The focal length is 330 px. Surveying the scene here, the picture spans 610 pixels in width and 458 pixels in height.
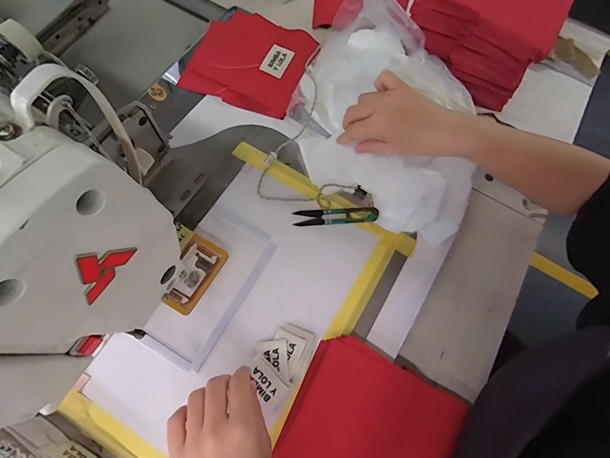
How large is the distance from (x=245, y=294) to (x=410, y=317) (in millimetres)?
194

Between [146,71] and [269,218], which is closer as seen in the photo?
[269,218]

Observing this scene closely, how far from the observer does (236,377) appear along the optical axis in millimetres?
288

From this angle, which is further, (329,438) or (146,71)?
(146,71)

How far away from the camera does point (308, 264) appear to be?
1.314ft

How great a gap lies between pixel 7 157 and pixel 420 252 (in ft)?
1.262

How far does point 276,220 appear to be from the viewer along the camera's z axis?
0.413m

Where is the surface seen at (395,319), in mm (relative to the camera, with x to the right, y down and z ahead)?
(105, 105, 386)

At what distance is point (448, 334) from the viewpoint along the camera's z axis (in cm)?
39.1

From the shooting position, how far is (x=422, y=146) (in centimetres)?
36.2

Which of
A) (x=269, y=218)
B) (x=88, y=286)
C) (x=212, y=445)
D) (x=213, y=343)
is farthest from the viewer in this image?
(x=269, y=218)

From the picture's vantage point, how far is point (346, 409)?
0.339 meters

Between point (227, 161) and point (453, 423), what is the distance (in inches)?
15.59

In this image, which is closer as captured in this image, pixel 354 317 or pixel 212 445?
pixel 212 445

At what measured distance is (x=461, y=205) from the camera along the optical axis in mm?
423

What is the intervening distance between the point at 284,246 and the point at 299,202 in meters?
0.060

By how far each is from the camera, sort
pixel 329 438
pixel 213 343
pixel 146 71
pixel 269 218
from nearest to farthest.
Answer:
pixel 329 438, pixel 213 343, pixel 269 218, pixel 146 71

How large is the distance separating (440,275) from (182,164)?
1.138ft

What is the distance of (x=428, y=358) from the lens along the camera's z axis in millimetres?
385

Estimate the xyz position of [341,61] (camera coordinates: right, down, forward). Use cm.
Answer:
(4.9, -22.7, 44.8)

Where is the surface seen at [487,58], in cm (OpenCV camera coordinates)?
(24.7, -23.1, 44.7)

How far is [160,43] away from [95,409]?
0.498 metres

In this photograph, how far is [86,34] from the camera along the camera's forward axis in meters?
0.476
